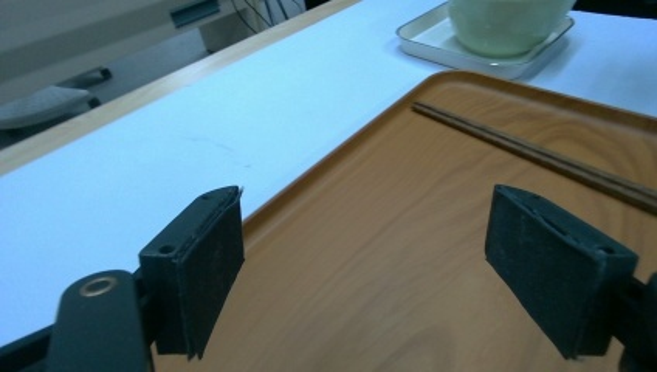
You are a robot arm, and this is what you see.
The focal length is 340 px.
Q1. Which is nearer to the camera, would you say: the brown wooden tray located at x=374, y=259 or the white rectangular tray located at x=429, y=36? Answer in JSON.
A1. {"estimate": "brown wooden tray"}

